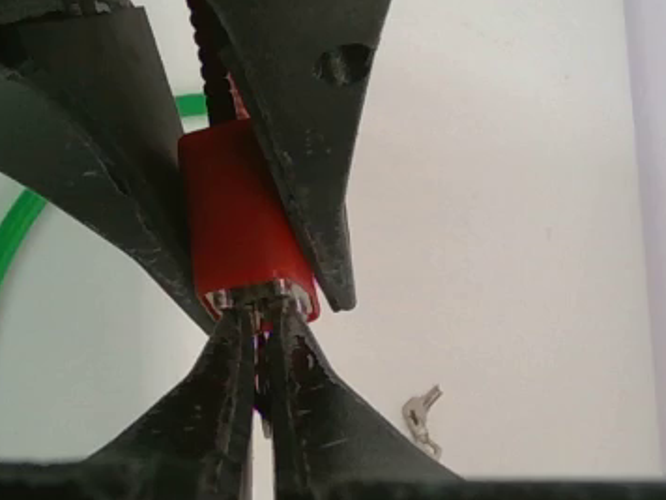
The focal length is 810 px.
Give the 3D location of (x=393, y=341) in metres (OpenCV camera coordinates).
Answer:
(0.036, 0.057, 0.510)

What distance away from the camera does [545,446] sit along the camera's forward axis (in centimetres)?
62.8

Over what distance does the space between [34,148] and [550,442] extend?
1.942 feet

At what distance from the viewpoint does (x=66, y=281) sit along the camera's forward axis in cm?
35.0

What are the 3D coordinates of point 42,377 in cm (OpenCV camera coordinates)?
(-12.5, 5.5, 33.8)

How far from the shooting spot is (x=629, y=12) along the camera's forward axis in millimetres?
809

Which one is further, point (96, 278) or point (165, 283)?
point (96, 278)

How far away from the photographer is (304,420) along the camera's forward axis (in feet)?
0.299

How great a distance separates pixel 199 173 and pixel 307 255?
0.078ft

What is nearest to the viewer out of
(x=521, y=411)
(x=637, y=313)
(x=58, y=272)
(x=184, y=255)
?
(x=184, y=255)

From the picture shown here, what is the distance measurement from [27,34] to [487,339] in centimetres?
52.3

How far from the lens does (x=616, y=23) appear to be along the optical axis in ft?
2.586

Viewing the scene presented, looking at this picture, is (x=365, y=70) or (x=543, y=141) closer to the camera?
(x=365, y=70)

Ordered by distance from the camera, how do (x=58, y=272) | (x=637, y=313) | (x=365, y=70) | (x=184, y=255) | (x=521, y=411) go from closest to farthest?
(x=365, y=70) → (x=184, y=255) → (x=58, y=272) → (x=521, y=411) → (x=637, y=313)

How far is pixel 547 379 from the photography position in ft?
2.090

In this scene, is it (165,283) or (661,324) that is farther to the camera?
(661,324)

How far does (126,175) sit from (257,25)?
40 mm

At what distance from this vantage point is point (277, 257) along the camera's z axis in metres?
0.133

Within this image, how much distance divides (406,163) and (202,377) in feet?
1.441

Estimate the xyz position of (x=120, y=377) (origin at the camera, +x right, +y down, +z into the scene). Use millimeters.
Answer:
(-98, 59, 366)

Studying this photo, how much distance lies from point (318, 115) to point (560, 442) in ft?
1.929

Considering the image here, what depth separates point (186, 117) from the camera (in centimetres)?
39.9

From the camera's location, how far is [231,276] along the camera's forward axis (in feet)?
0.430
